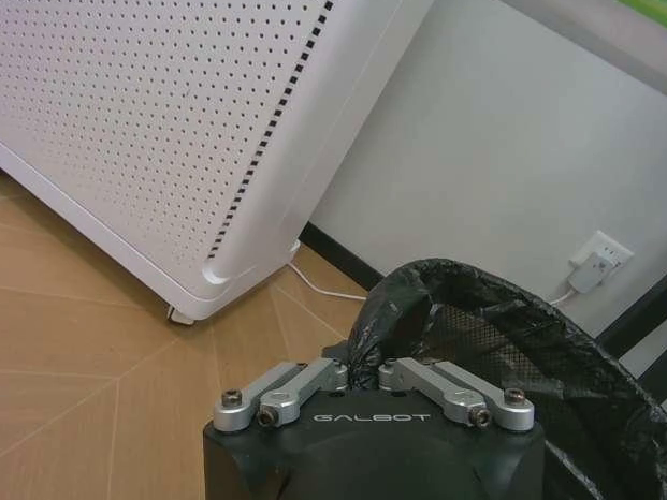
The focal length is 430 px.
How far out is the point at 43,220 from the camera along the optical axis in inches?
29.02

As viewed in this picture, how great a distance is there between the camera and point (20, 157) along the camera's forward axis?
2.217 ft

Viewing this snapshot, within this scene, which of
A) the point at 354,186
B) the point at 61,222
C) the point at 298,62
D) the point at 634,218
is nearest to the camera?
the point at 298,62

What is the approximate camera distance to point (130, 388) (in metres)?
0.570

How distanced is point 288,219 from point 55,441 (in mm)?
429

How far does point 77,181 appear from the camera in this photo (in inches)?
25.34

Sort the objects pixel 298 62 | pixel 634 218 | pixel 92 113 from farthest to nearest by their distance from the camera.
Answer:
1. pixel 634 218
2. pixel 92 113
3. pixel 298 62

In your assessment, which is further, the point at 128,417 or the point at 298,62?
the point at 128,417

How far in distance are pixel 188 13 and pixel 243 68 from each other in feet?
0.306

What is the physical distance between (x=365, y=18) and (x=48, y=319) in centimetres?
57.4

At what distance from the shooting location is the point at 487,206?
3.093 feet

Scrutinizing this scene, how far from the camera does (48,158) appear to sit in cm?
65.3

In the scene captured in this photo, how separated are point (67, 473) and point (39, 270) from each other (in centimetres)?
33.0

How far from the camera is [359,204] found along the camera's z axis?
41.50 inches

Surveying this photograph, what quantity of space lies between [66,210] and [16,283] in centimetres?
13.0

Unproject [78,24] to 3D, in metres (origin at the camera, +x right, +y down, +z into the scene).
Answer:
(-0.335, -0.298, 0.563)

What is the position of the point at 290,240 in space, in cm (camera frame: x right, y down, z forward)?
(-8.2, -1.7, 81.7)

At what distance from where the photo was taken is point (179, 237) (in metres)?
0.602

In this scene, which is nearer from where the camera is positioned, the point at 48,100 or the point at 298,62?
the point at 298,62

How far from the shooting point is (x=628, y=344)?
2.554ft

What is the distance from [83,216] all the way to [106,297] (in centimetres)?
13.2

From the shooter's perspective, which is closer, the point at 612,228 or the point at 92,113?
the point at 92,113

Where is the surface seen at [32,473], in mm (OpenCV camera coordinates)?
(-316, 235, 442)
